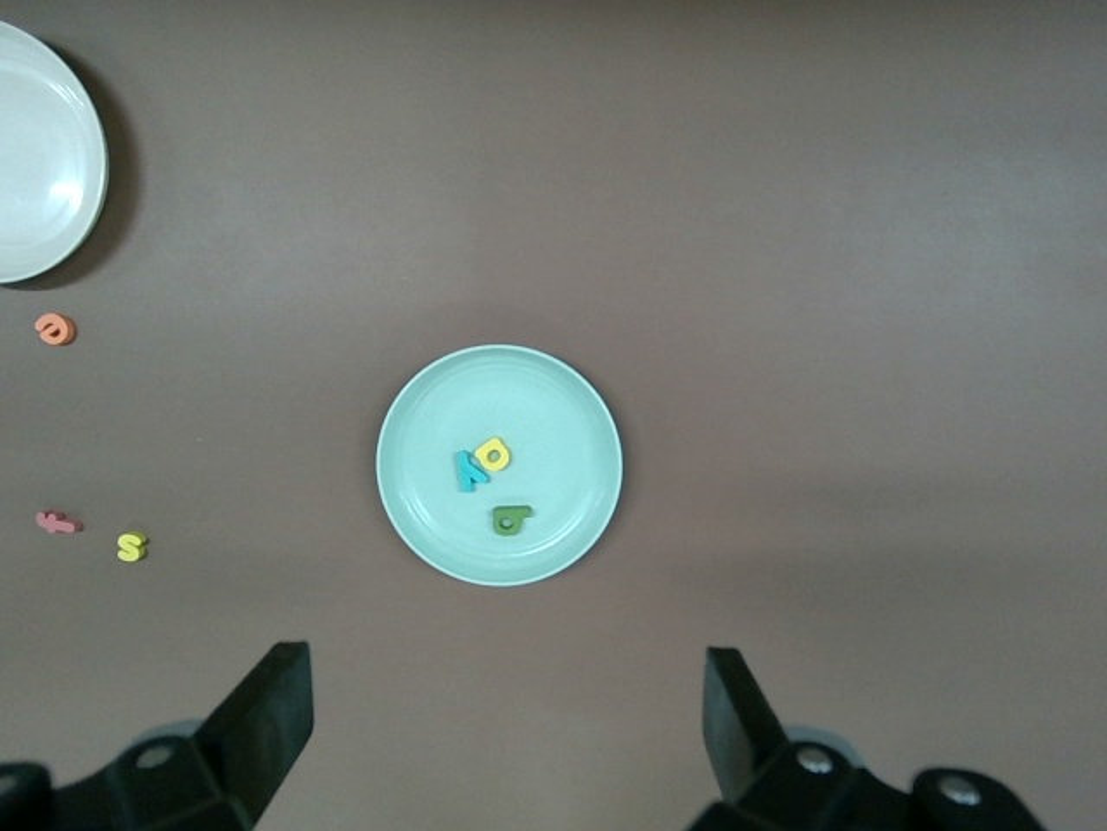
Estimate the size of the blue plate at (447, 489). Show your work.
Real span ≈ 19.8 cm
Edge pixels: (377, 465), (621, 465)
Span in the image = 621 - 377 = 244 px
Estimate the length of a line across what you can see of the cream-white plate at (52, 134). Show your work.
Real span ≈ 16.1 cm
Edge pixels: (53, 54), (53, 265)
Span in the image = 265 - 54 = 211 px
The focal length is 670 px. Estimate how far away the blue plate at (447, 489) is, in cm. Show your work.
Distance = focal length · real span / span in the image = 670 · 19.8 / 244 = 54.4 cm
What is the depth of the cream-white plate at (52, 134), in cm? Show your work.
Distance = focal length · real span / span in the image = 670 · 16.1 / 211 = 51.1 cm
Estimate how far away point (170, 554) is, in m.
0.584
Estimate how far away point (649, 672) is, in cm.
58.7
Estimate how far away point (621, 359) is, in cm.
55.4
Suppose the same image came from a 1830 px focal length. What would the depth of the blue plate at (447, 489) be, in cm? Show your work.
Distance = focal length · real span / span in the image = 1830 · 19.8 / 244 = 148.5 cm
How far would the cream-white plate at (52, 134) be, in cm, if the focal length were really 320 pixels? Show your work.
Distance = focal length · real span / span in the image = 320 · 16.1 / 211 = 24.4 cm
